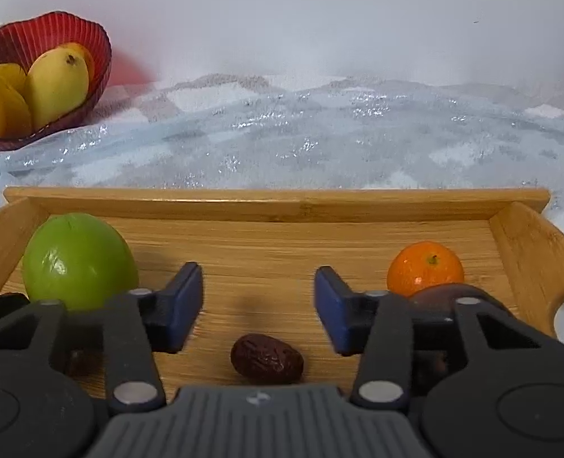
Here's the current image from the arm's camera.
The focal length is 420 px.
Q: Work out how far the spot at (68, 303) is from the camera's viewpoint. A rough figure will do.
A: About 17 cm from the camera.
Q: Camera-to-bamboo tray seen at (299, 201) range? A rough figure will do.
A: I'd estimate 25 cm.
Q: So which is further, the spot at (465, 204) or the red date seen at (266, 360)?
A: The spot at (465, 204) is farther.
Q: Looking at this photo, what's the depth of the spot at (269, 25)? A rough figure will do.
A: Estimated at 50 cm.
Q: How far does the spot at (490, 336) lie from the point of view of this shot? A rough figure will do.
A: Its depth is about 8 cm.
